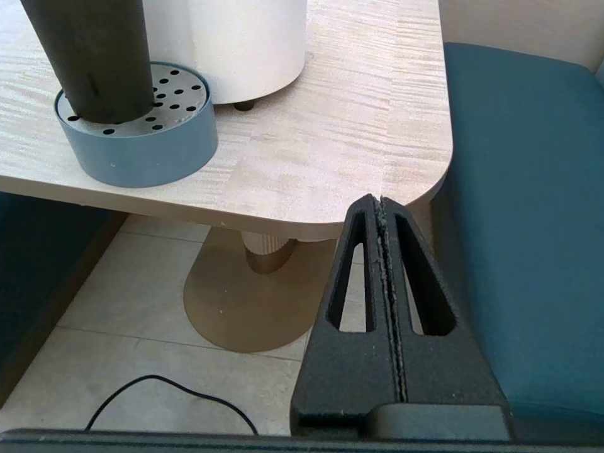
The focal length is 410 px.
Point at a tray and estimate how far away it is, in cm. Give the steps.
Location: (142, 151)
Edges: (73, 150), (213, 105)
Size in pixels = √((213 - 73)² + (150 - 105)²) = 147 px
True size ≈ 11.4 cm
Distance = focal length · true size / size in pixels = 410 · 11.4 / 147 = 31.8 cm
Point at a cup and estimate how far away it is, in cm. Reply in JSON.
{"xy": [93, 56], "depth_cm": 27.2}
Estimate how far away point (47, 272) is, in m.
0.920
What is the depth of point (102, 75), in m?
0.283
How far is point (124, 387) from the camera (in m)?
0.930
